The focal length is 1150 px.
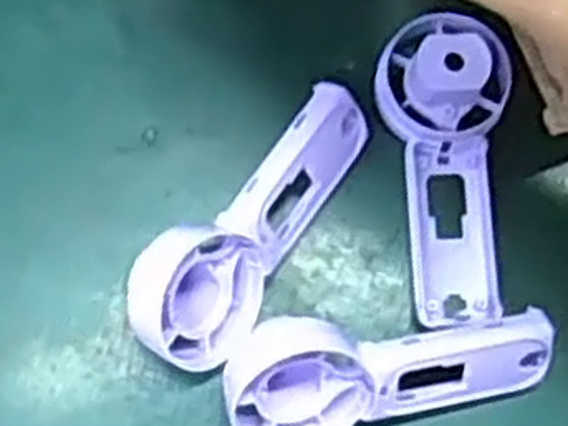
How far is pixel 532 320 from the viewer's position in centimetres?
32.6

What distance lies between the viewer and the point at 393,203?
1.152 ft

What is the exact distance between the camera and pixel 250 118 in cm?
35.3

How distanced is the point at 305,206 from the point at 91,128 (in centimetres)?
7.2

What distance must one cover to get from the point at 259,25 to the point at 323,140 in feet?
0.160

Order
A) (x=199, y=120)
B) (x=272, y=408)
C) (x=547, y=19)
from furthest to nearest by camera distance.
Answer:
1. (x=199, y=120)
2. (x=272, y=408)
3. (x=547, y=19)

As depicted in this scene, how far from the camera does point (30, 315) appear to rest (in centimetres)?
34.1

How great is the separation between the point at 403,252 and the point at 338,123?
0.045 metres

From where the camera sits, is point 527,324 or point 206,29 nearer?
point 527,324

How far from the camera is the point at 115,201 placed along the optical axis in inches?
13.78

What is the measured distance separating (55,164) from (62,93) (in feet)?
0.074

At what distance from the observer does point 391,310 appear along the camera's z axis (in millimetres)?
346

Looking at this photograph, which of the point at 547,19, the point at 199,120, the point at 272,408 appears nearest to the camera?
the point at 547,19

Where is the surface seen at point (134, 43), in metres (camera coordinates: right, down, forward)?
(-0.047, -0.053, 0.360)

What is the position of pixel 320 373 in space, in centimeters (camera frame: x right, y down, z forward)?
(1.0, 4.5, 32.2)

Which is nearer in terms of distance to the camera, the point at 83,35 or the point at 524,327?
the point at 524,327

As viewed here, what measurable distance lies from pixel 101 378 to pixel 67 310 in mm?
23

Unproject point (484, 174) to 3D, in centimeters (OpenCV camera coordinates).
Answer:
(6.1, -1.2, 35.1)

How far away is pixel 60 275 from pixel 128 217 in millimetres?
27

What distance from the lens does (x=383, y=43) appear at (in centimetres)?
35.2

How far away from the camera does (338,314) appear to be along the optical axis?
345mm

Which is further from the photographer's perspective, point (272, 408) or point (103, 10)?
point (103, 10)

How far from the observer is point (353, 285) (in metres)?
0.348
